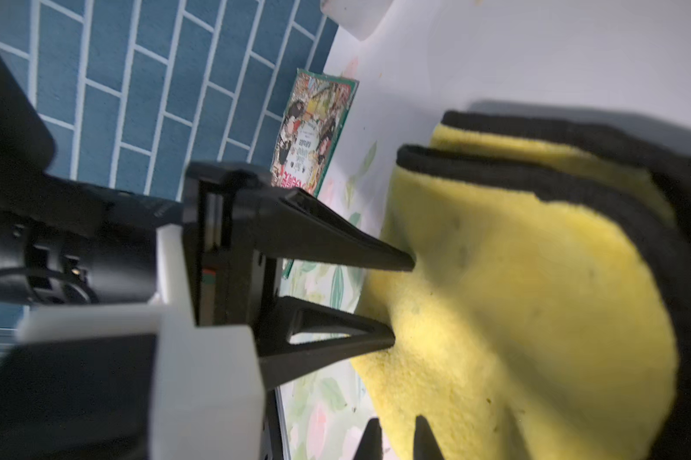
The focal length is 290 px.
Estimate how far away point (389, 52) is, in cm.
26.5
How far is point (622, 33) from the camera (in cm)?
11.4
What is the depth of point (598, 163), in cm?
9.7
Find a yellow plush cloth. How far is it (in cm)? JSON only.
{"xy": [531, 357], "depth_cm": 10.4}
